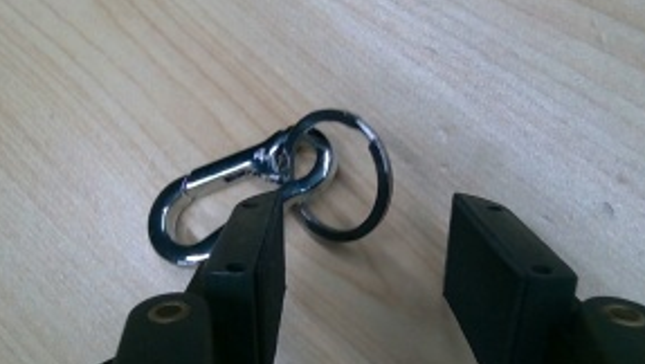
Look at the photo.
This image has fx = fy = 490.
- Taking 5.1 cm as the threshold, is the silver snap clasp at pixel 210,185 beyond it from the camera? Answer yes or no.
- Yes
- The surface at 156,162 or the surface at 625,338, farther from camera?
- The surface at 156,162
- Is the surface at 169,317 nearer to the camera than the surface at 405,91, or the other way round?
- The surface at 169,317
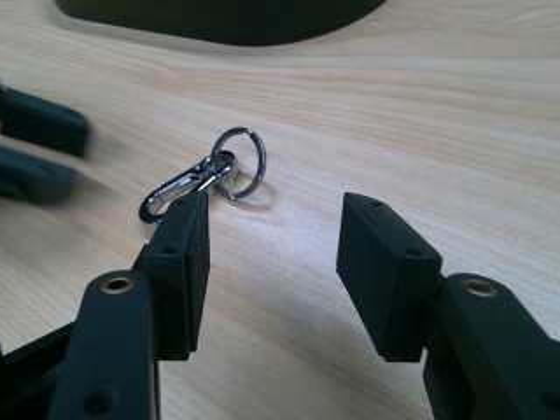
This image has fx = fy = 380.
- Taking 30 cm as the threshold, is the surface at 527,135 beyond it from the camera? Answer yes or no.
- No
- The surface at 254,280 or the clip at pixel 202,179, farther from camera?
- The clip at pixel 202,179
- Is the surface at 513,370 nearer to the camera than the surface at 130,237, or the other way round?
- The surface at 513,370
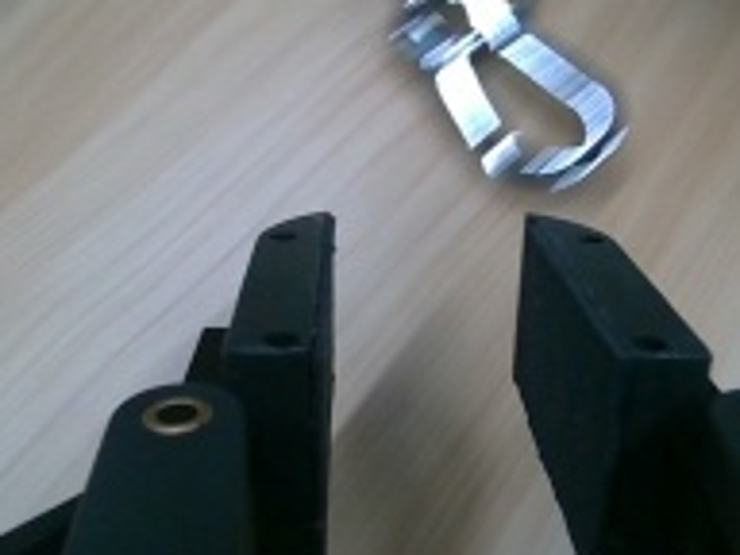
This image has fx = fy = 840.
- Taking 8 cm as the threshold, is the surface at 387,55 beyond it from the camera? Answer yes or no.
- Yes
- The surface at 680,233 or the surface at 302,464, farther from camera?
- The surface at 680,233
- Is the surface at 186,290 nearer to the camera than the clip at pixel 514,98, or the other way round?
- The surface at 186,290
